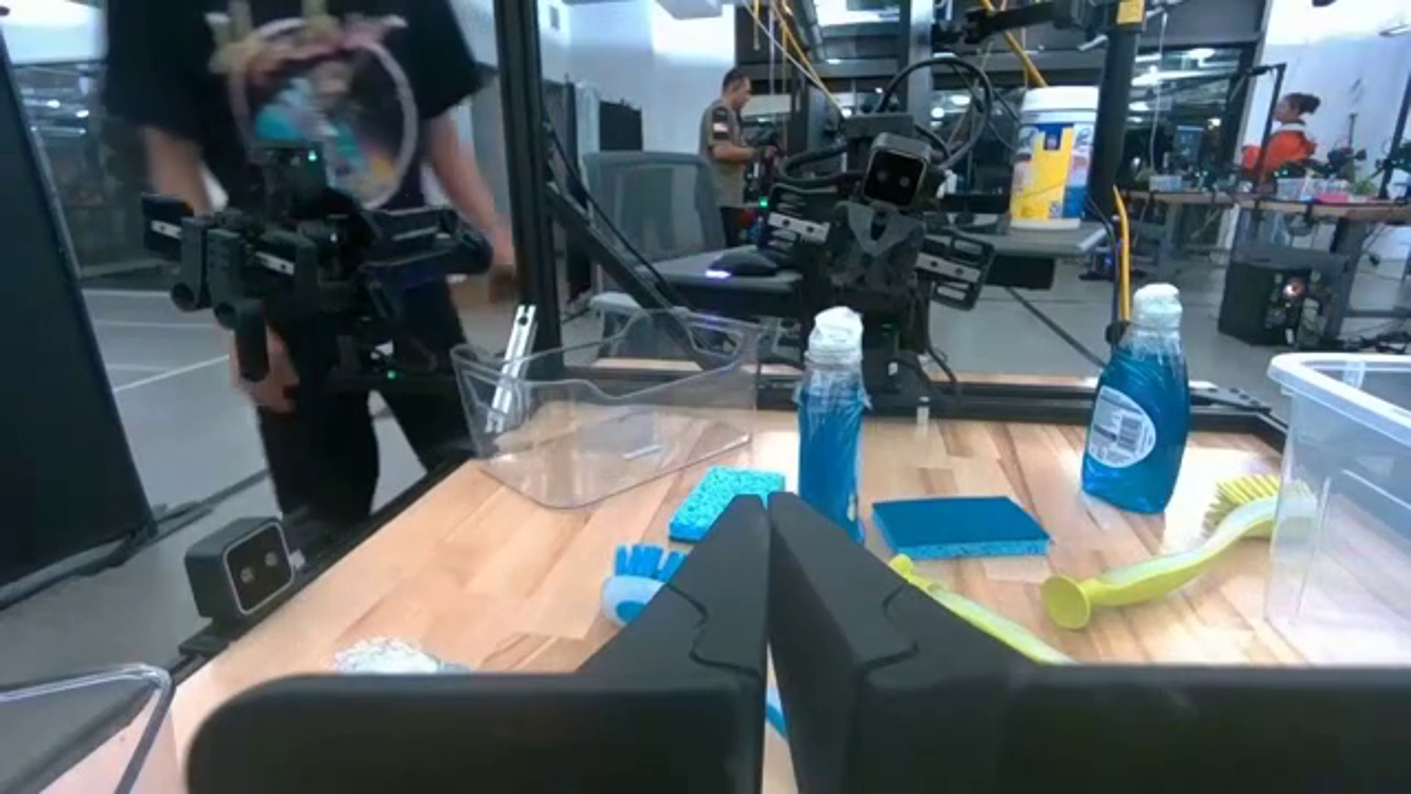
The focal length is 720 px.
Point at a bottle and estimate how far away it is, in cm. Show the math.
Position in the image: (1138, 428)
Edges: (1123, 509), (1167, 286)
Apparent span = sqrt((1167 - 1123)^2 + (509 - 286)^2) = 227 px
True span ≈ 16.7 cm
Distance = focal length * true span / apparent span = 720 * 16.7 / 227 = 53.0 cm
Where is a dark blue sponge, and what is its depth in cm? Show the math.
Position in the image: (942, 528)
Edges: (881, 530), (1037, 524)
Apparent span = sqrt((1037 - 881)^2 + (530 - 524)^2) = 156 px
True span ≈ 11.0 cm
Distance = focal length * true span / apparent span = 720 * 11.0 / 156 = 50.8 cm
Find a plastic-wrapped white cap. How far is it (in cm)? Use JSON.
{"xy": [834, 340], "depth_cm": 31.7}
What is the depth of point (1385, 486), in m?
0.303
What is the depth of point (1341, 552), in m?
0.335
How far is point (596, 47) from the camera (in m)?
5.310
